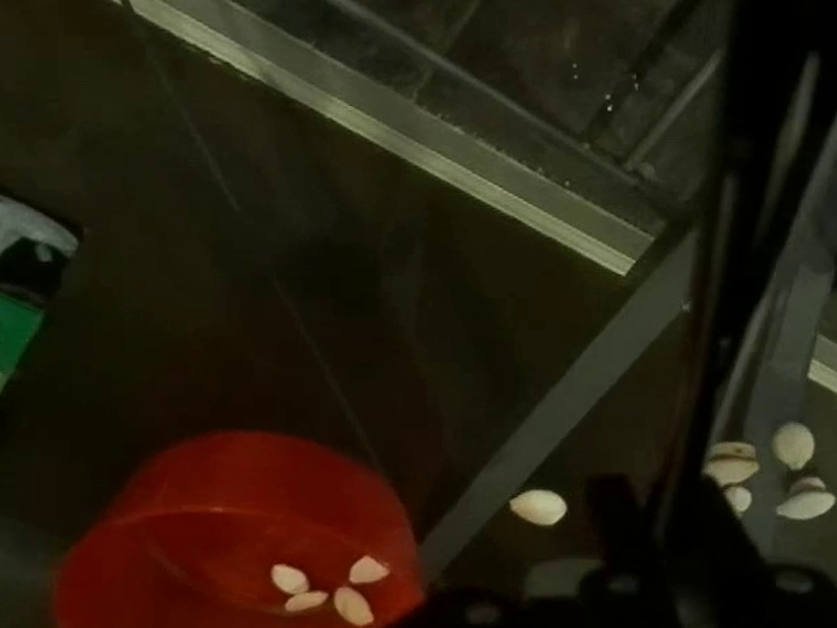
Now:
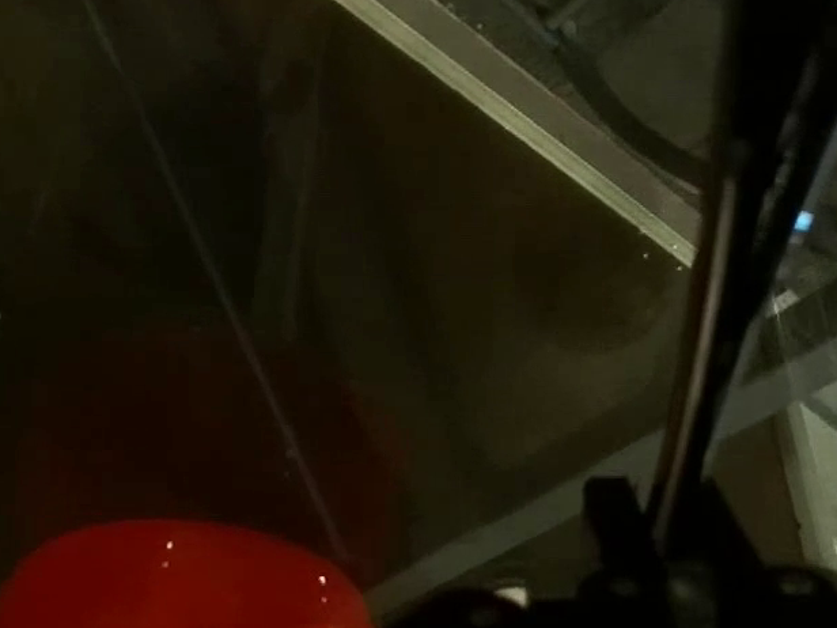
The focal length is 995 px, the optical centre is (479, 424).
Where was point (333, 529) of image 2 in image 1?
[377, 454]
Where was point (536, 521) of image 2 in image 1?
[543, 426]
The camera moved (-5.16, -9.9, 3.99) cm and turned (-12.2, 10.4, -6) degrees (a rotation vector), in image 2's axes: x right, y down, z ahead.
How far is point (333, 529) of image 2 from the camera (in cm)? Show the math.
In image 1: (377, 454)
Lens distortion: small
Corrected for the turn = (377, 454) rotated by (12.2, -10.4, 6) degrees = (194, 216)
Parallax in y = 216 − 529 = -313 px
Pixels from centre = 216 − 424 = -208 px
Depth = (focal length × move down − pixels from centre × move ahead) / parallax = (995 × (-9.9) − (-208) × 3.99) / (-313) = (-9850.5 − (-829.92)) / (-313) = -9020.58 / (-313) = 28.8 cm
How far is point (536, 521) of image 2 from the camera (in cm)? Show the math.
In image 1: (543, 426)
Lens distortion: small
Corrected for the turn = (543, 426) rotated by (12.2, -10.4, 6) degrees = (372, 208)
Parallax in y = 208 − 521 = -313 px
Pixels from centre = 208 − 424 = -216 px
Depth = (focal length × move down − pixels from centre × move ahead) / parallax = (995 × (-9.9) − (-216) × 3.99) / (-313) = (-9850.5 − (-861.84)) / (-313) = -8988.66 / (-313) = 28.7 cm
